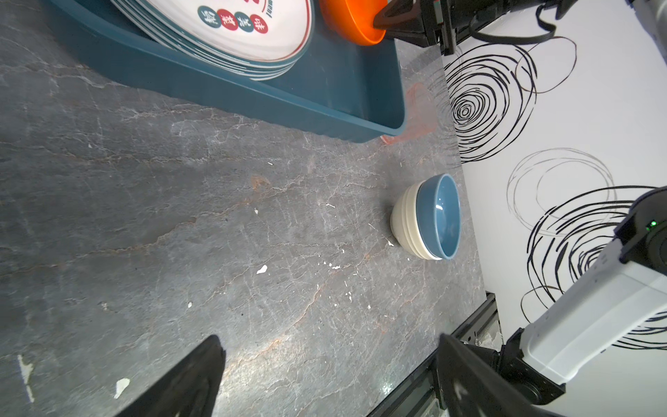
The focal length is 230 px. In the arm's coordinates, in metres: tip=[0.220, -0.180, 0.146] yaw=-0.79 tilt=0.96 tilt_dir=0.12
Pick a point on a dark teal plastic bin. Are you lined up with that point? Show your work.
Dark teal plastic bin: at (337, 96)
Spot straight below the gripper: (216, 308)
Offset right in the picture ~ 0.134 m
Offset up in the picture ~ 0.260 m
Picture right, in the arm's axes = (cos(yaw), sin(yaw)) = (cos(-0.79), sin(-0.79)) = (0.704, -0.710)
Picture up, in the arm's axes = (-sin(yaw), cos(yaw)) = (0.710, 0.704)
Move = offset right * picture right + offset up * picture up = 0.134 * (0.704, -0.710) + 0.260 * (0.710, 0.704) = (0.279, 0.088) m
Goal = tip + move = (0.220, -0.180) + (0.279, 0.088) = (0.499, -0.092) m
Distance to move = sqrt(0.279**2 + 0.088**2) = 0.293 m
Lined up (within 0.02 m)? 0.293 >= 0.02, so no
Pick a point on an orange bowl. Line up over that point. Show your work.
Orange bowl: at (348, 15)
Spot straight below the gripper: (216, 308)
Offset right in the picture ~ 0.096 m
Offset up in the picture ~ 0.312 m
Picture right, in the arm's axes = (cos(yaw), sin(yaw)) = (cos(-0.79), sin(-0.79)) = (0.704, -0.710)
Picture up, in the arm's axes = (-sin(yaw), cos(yaw)) = (0.710, 0.704)
Move = offset right * picture right + offset up * picture up = 0.096 * (0.704, -0.710) + 0.312 * (0.710, 0.704) = (0.289, 0.151) m
Goal = tip + move = (0.220, -0.180) + (0.289, 0.151) = (0.509, -0.029) m
Distance to move = sqrt(0.289**2 + 0.151**2) = 0.326 m
Lined up already (within 0.02 m)? 0.326 >= 0.02, so no
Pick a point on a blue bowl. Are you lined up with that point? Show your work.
Blue bowl: at (434, 223)
Spot straight below the gripper: (216, 308)
Offset right in the picture ~ 0.227 m
Offset up in the picture ~ 0.084 m
Picture right, in the arm's axes = (cos(yaw), sin(yaw)) = (cos(-0.79), sin(-0.79)) = (0.704, -0.710)
Picture up, in the arm's axes = (-sin(yaw), cos(yaw)) = (0.710, 0.704)
Move = offset right * picture right + offset up * picture up = 0.227 * (0.704, -0.710) + 0.084 * (0.710, 0.704) = (0.219, -0.102) m
Goal = tip + move = (0.220, -0.180) + (0.219, -0.102) = (0.439, -0.282) m
Distance to move = sqrt(0.219**2 + (-0.102)**2) = 0.242 m
Lined up (within 0.02 m)? 0.242 >= 0.02, so no
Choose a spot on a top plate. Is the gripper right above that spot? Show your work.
Top plate: at (260, 31)
Spot straight below the gripper: (216, 308)
Offset right in the picture ~ 0.005 m
Offset up in the picture ~ 0.248 m
Picture right, in the arm's axes = (cos(yaw), sin(yaw)) = (cos(-0.79), sin(-0.79)) = (0.704, -0.710)
Picture up, in the arm's axes = (-sin(yaw), cos(yaw)) = (0.710, 0.704)
Move = offset right * picture right + offset up * picture up = 0.005 * (0.704, -0.710) + 0.248 * (0.710, 0.704) = (0.180, 0.171) m
Goal = tip + move = (0.220, -0.180) + (0.180, 0.171) = (0.400, -0.009) m
Distance to move = sqrt(0.180**2 + 0.171**2) = 0.248 m
Lined up (within 0.02 m)? 0.248 >= 0.02, so no
